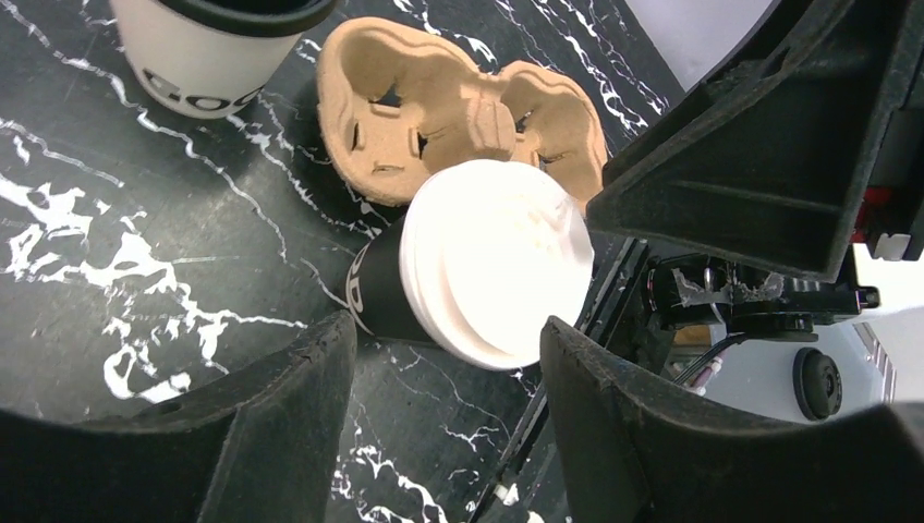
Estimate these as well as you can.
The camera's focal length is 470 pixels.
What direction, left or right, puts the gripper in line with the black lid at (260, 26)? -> Going by the photo, left.
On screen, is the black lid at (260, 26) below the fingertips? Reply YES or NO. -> NO.
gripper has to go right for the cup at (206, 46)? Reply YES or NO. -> NO.
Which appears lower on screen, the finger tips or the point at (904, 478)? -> In the frame, the point at (904, 478) appears lower than the finger tips.
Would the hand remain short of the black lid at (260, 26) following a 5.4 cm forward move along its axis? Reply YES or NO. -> YES.
